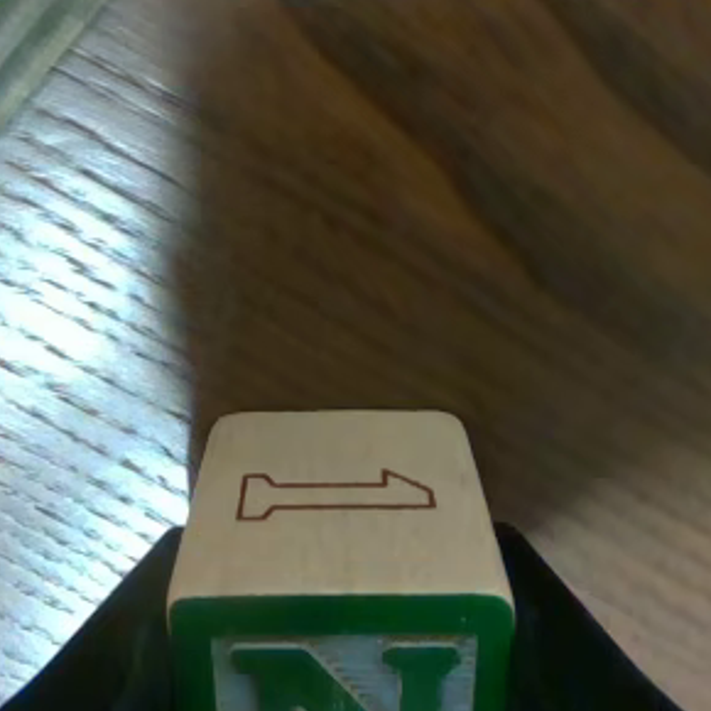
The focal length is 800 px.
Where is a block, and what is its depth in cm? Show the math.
Position in the image: (337, 599)
Endpoints: (175, 572), (503, 572)
Apparent size = 503 - 175 = 328 px
Real size ≈ 2.9 cm
Distance from the camera = focal length * real size / apparent size = 800 * 2.9 / 328 = 7.1 cm
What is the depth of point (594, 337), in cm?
9.0
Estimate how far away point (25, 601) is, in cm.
10.5
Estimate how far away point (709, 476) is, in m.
0.097
